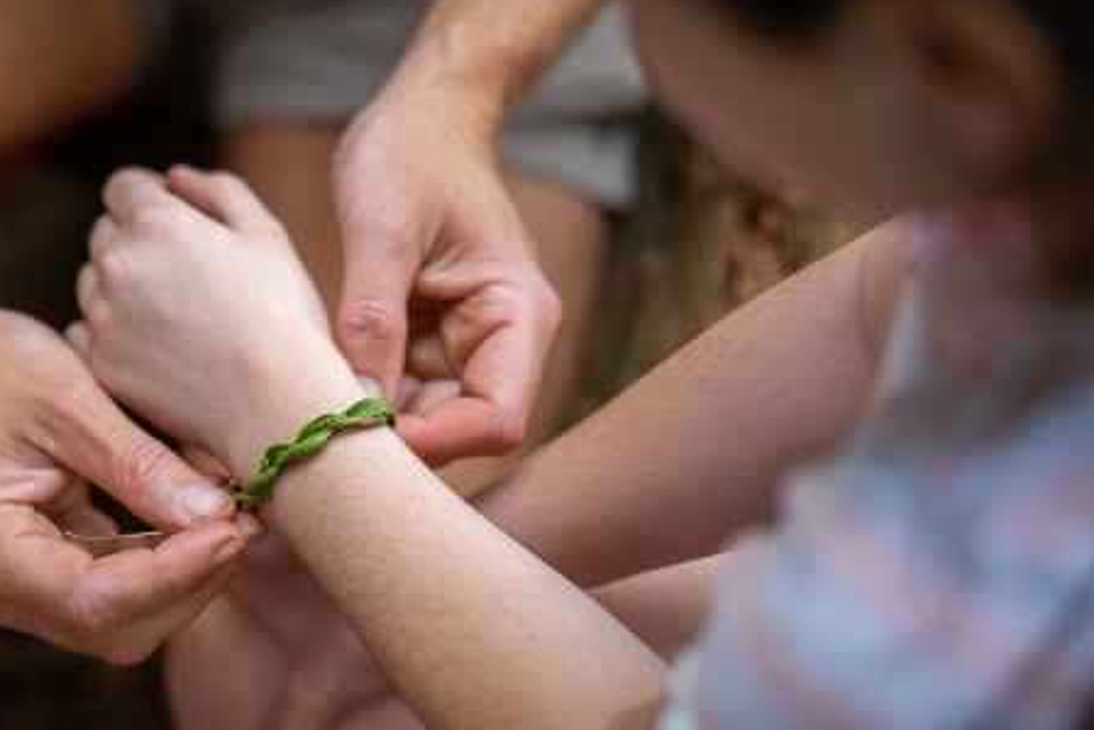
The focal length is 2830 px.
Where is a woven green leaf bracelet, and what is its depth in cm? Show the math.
Location: (311, 445)
Endpoints: (233, 496), (387, 401)
Size in the image = √((387 - 233)² + (496 - 401)²) = 181 px
Real size ≈ 5.2 cm
Distance from the camera = focal length · real size / size in the image = 2830 · 5.2 / 181 = 81.3 cm
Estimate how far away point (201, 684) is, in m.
0.92
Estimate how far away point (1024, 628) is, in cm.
62.1
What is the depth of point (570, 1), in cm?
100.3
